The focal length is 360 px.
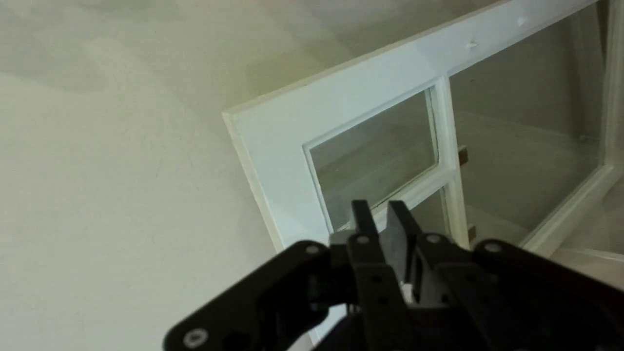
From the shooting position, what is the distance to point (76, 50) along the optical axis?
0.337 meters

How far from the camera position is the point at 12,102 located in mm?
316

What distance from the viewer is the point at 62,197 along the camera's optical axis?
33.8cm

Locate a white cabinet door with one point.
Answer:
[273,142]

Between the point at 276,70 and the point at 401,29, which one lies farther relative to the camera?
the point at 401,29

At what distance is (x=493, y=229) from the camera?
712 millimetres

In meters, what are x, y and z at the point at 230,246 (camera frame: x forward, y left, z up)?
(0.427, 0.099, -0.083)

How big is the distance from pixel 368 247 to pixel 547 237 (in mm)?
800

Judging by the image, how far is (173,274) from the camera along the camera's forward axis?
0.395 m

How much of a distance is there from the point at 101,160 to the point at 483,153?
0.623 metres

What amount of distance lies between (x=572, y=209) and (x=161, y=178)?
868mm

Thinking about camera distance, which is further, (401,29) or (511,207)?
(511,207)

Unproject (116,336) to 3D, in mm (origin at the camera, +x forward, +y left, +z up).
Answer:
(372, 204, -164)

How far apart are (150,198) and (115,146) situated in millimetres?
63

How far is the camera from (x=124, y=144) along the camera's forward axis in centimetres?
36.3

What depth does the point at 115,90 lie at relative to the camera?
0.355m

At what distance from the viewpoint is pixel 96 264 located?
35.7 cm

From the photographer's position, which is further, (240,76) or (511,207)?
(511,207)
